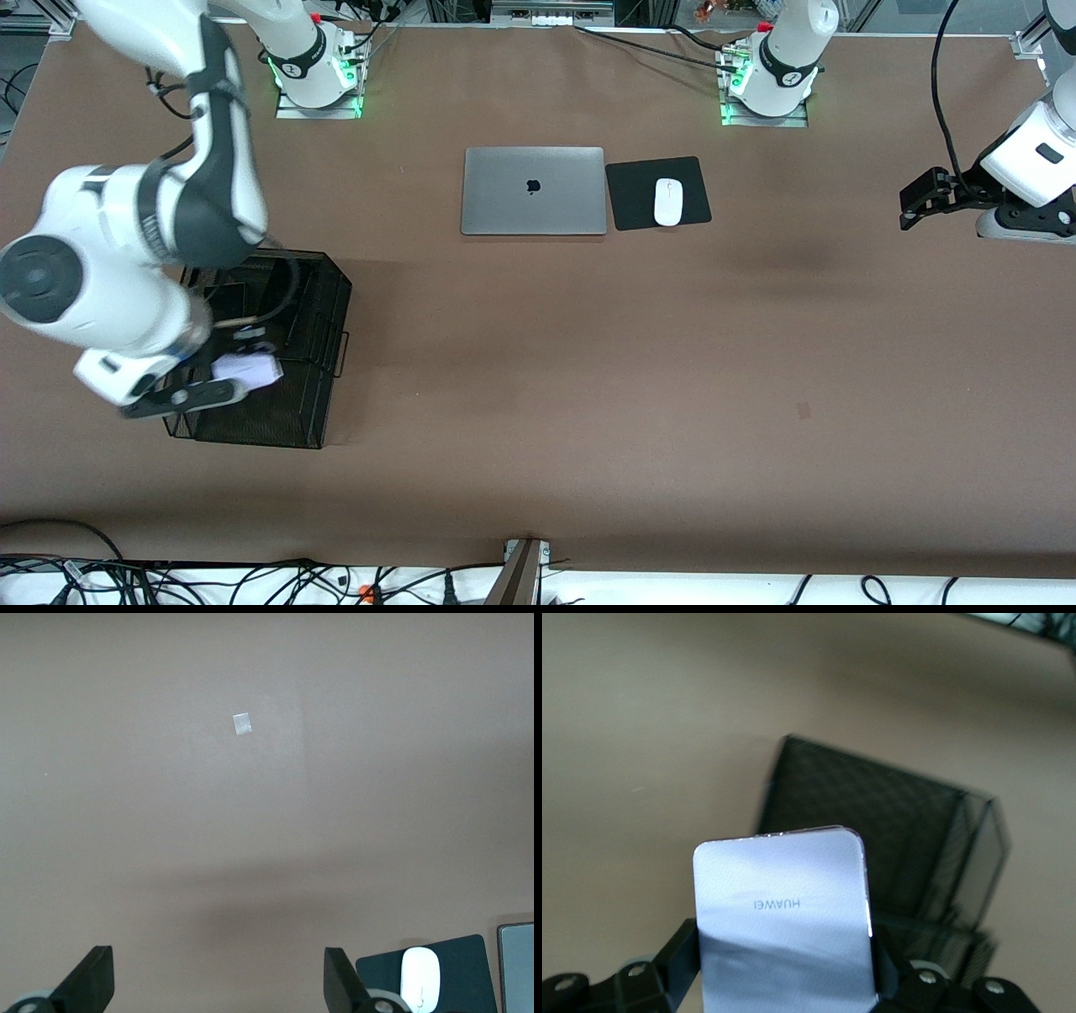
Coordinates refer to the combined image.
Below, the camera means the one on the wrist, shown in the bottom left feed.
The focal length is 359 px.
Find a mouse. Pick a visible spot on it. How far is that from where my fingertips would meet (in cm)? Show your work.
Where the fingertips would meet: at (219, 955), depth ≈ 16.4 cm
Mouse: at (421, 979), depth ≈ 54.9 cm
Ahead = object depth - fingertip depth = 54.9 - 16.4 = 38.5 cm
Right of the fingertips ≈ 28.8 cm
Down from the fingertips ≈ 18.4 cm
Straight-line distance = sqrt(ahead^2 + right^2 + down^2) = sqrt(38.5^2 + 28.8^2 + 18.4^2) = 51.5 cm
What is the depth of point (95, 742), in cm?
55.9
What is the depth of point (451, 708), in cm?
52.8
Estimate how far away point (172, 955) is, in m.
0.595
